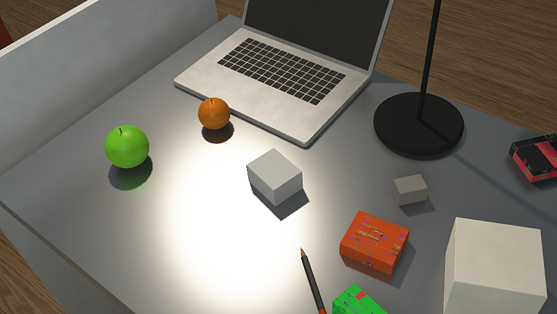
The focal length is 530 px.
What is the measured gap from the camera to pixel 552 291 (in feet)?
2.483

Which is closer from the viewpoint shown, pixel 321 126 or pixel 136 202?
pixel 136 202

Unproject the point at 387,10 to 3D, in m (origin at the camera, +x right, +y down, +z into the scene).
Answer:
(0.216, -0.290, 1.047)

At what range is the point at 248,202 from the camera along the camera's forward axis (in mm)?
908

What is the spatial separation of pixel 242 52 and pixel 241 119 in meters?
0.208

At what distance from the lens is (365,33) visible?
1.083m

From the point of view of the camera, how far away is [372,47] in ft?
3.547

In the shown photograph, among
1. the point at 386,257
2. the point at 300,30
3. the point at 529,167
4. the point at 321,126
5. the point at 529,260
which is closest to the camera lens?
the point at 529,260

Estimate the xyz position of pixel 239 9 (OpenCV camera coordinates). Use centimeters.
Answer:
(-21.3, -79.8, 285.7)

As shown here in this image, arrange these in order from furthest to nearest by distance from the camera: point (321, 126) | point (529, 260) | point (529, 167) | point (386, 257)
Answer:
point (321, 126) → point (529, 167) → point (386, 257) → point (529, 260)

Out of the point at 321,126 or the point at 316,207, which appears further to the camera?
the point at 321,126

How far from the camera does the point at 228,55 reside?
1183 mm

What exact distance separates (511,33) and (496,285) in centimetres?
217.8

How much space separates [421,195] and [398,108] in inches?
8.43

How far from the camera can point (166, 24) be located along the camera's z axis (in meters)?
1.246

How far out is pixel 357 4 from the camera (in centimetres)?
108.0

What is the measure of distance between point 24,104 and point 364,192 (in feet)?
2.225

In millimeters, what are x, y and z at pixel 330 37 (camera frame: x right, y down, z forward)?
(111, -256, 1129)

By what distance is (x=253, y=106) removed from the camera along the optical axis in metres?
1.059

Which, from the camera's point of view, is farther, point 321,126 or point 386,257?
point 321,126

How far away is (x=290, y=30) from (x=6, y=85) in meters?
0.587

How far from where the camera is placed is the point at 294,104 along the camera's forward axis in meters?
1.055

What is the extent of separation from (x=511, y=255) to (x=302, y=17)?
0.683m
